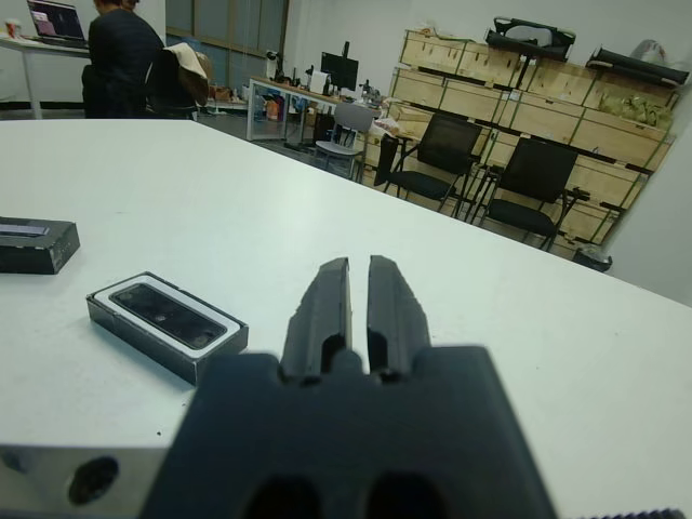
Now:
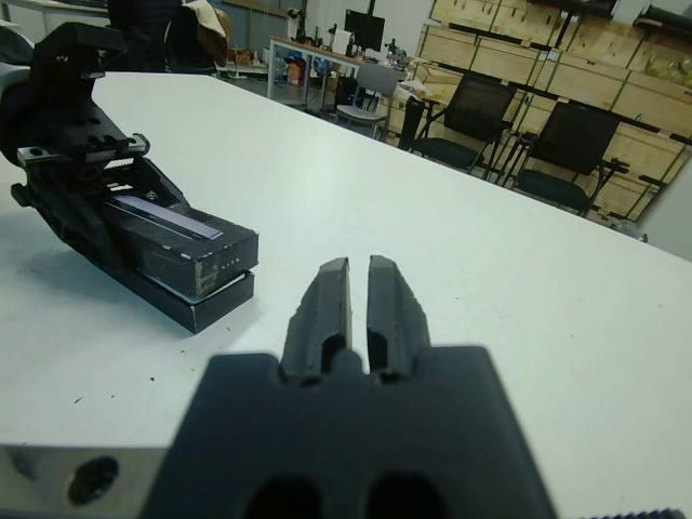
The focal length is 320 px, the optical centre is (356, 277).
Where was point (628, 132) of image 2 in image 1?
[587, 163]
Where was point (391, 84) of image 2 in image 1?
[367, 122]
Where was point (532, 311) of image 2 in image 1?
[500, 345]
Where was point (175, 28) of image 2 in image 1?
[157, 70]
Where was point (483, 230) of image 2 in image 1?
[455, 267]
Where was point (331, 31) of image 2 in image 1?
[308, 72]
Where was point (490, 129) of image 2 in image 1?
[460, 163]
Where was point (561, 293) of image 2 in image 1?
[526, 325]
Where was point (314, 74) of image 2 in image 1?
[292, 110]
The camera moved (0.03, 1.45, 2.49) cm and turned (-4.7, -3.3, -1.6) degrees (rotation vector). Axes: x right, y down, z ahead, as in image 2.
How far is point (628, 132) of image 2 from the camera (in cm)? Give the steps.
Same point in image 1: (587, 163)
Lens distortion: small
Corrected for the turn = (587, 163) rotated by (4.7, 3.3, 1.6) degrees = (629, 134)
Shift in y = 134 - 132 = 2 px, too small to triangulate
Estimated depth ≈ 201.2 cm
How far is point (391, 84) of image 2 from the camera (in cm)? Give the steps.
Same point in image 1: (367, 122)
Lens distortion: small
Corrected for the turn = (367, 122) rotated by (4.7, 3.3, 1.6) degrees = (391, 88)
Shift in y = 88 - 84 = 4 px, too small to triangulate
Estimated depth ≈ 244.4 cm
